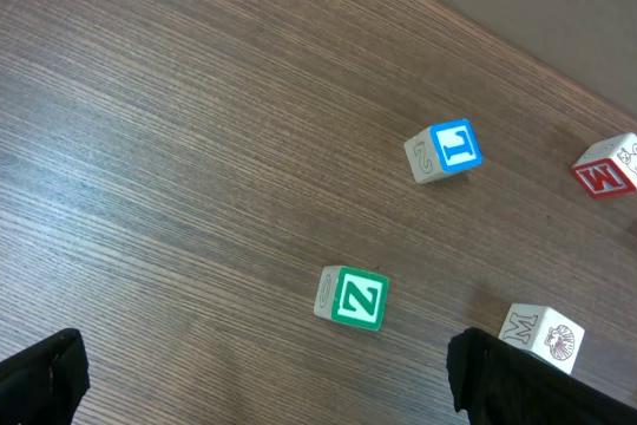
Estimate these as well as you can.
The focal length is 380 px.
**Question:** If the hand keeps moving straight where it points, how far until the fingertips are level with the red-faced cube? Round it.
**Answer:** About 7 inches, forward only.

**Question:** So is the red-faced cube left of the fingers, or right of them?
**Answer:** right

